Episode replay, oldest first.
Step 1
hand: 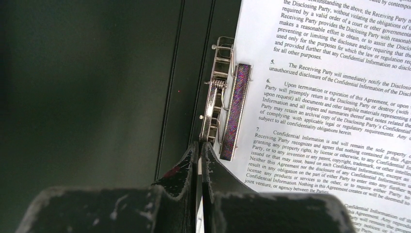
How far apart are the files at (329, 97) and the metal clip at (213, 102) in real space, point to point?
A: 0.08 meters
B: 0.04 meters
A
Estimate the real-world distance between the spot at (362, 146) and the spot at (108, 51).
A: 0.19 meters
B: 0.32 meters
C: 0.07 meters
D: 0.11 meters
A
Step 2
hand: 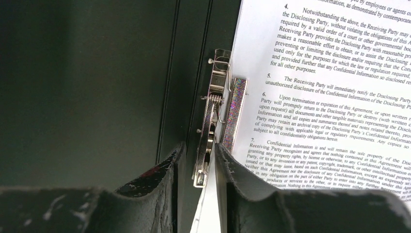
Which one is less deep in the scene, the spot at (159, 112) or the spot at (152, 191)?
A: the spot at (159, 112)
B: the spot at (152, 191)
B
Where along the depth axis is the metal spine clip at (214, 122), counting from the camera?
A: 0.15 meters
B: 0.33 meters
A
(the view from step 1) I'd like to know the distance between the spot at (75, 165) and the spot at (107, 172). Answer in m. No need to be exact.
0.02 meters
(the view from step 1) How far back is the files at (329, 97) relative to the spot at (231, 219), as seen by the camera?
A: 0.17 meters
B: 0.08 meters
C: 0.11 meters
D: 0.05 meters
C
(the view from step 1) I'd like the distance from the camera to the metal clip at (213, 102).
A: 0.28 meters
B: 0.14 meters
B
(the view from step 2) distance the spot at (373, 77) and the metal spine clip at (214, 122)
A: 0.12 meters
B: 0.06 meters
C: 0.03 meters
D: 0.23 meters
A
